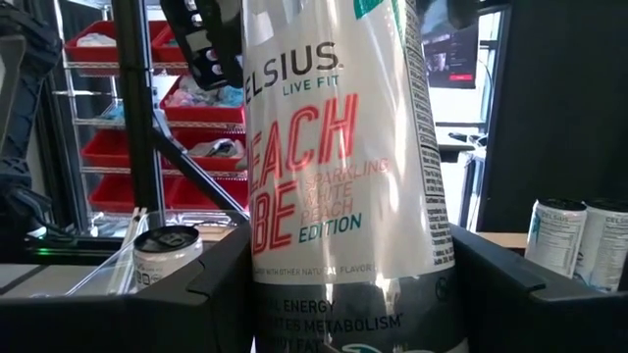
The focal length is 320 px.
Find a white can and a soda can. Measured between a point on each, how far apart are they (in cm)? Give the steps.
White can: at (167, 248), depth ~ 26.3 cm
Soda can: at (351, 245), depth ~ 7.1 cm
Difference across the image ~ 14.1 cm
Depth difference = 26.3 - 7.1 = 19.2 cm
Distance = sqrt(difference across the image**2 + depth difference**2) = sqrt(14.1**2 + 19.2**2) = 23.8 cm
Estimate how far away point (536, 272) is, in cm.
6.7
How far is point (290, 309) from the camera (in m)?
0.072
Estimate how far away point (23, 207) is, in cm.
52.9
